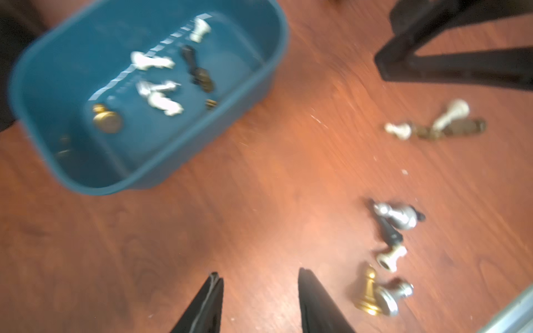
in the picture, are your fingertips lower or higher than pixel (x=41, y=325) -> higher
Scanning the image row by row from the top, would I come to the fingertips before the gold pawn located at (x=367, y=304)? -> yes
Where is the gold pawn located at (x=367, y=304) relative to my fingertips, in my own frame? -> 4.2 inches to the right, 4.5 inches down, 1.9 inches forward
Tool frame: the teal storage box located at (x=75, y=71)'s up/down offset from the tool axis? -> 3.4 inches up
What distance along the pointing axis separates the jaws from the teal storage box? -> ~6.4 inches
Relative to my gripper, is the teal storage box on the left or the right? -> left
